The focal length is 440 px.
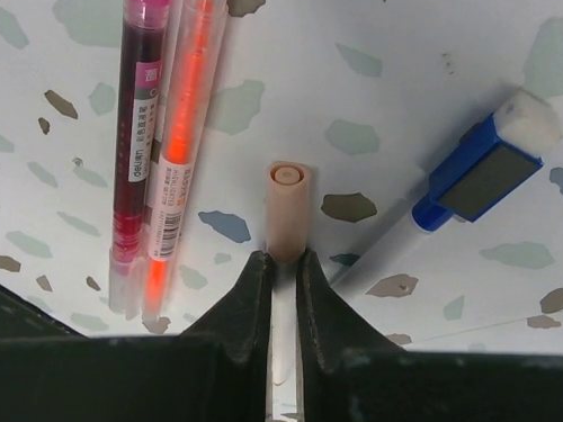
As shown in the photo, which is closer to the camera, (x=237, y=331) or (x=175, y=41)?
(x=237, y=331)

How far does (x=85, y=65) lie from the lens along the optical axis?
116mm

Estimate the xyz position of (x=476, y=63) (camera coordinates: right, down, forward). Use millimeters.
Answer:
(42, -32, 93)

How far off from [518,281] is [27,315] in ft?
0.747

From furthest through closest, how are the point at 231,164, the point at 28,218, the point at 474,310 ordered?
the point at 28,218, the point at 474,310, the point at 231,164

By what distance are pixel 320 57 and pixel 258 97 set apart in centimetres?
1.9

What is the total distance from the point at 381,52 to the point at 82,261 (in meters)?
0.149

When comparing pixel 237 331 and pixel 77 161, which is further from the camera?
pixel 77 161

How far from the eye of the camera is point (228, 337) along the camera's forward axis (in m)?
0.078

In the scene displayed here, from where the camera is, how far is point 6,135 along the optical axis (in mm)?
141

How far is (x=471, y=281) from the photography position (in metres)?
0.142

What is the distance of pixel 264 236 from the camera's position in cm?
14.9

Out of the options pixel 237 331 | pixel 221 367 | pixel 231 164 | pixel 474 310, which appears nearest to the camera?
pixel 221 367

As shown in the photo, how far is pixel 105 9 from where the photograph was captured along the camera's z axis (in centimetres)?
10.3

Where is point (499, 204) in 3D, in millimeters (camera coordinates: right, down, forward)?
(59, -2, 118)

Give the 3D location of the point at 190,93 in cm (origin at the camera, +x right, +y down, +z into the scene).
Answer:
(-2.2, -2.8, 10.7)

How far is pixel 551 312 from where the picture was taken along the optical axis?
0.473 feet

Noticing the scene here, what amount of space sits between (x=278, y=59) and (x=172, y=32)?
25 mm

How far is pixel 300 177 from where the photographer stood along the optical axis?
0.124 m

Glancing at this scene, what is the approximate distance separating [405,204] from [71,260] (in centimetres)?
14.0

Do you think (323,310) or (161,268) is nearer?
(323,310)

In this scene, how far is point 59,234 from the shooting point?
0.175 meters

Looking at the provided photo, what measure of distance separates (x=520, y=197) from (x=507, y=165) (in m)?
0.024
